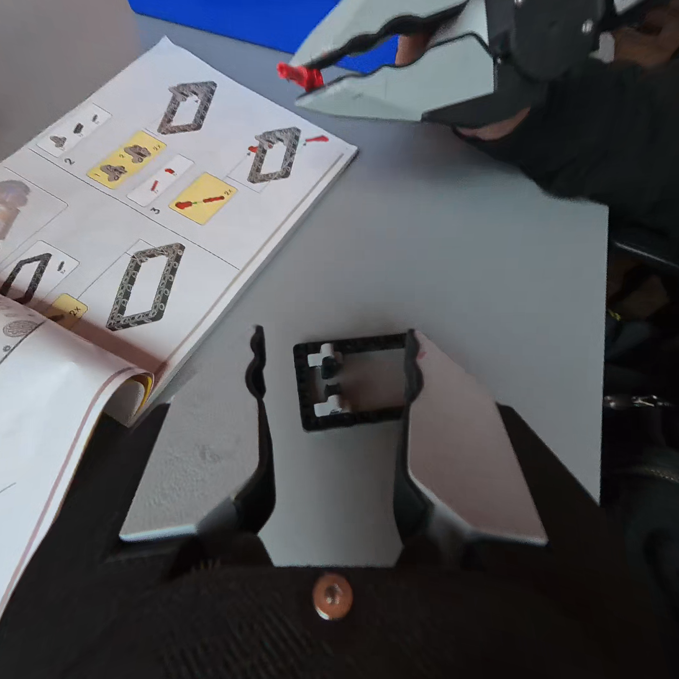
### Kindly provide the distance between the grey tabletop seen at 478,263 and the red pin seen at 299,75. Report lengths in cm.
Approx. 17.7 cm.

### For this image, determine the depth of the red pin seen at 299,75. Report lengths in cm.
Approx. 16.0 cm.

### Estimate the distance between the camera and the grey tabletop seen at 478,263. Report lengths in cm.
Approx. 26.8 cm.

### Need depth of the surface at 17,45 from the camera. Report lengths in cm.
Approx. 29.6 cm.

